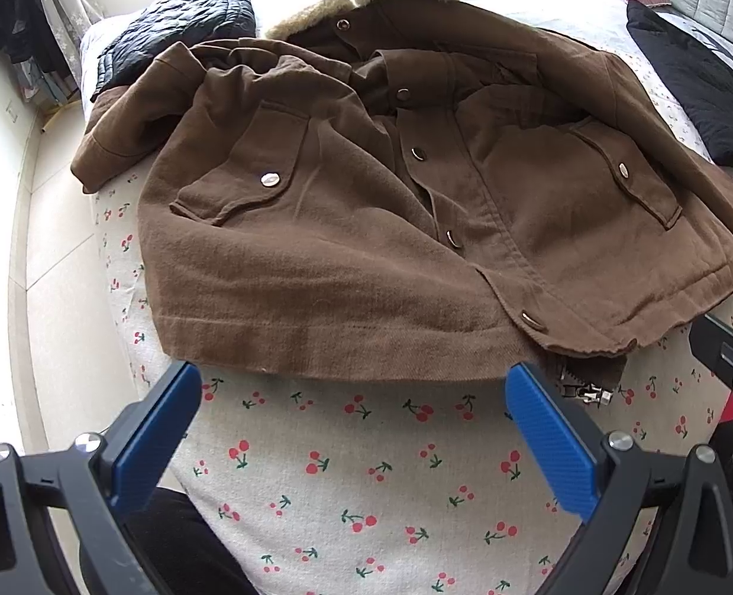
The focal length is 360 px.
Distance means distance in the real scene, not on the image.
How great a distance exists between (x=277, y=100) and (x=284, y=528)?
0.339 m

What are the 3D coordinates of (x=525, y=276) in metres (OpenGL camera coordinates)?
(0.112, 0.013, -0.239)

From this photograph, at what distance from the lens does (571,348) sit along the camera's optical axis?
154 mm

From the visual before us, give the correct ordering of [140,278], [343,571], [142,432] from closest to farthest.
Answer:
[142,432], [343,571], [140,278]

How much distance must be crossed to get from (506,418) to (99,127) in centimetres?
48.4

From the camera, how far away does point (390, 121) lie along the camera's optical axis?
0.327 metres

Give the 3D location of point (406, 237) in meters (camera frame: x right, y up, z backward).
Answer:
(0.026, 0.039, -0.238)

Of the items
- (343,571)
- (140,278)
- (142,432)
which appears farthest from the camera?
(140,278)

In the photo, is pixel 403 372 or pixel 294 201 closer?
pixel 403 372

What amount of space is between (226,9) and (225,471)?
0.689m

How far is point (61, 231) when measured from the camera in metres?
0.912

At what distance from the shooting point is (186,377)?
0.334 ft

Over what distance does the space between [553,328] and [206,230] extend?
22.3cm

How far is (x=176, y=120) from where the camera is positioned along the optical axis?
31.8 centimetres

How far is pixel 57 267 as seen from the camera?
2.829ft

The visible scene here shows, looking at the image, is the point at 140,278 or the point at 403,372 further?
the point at 140,278

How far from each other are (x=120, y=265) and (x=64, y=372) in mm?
770

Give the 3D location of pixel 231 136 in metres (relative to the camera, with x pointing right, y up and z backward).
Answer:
(-0.123, 0.146, -0.294)

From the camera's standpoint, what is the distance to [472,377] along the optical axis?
163 millimetres

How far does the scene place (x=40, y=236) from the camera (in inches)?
35.98

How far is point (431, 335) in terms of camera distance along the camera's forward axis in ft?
0.580

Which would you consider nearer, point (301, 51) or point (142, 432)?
point (142, 432)

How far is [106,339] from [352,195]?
83.1 centimetres
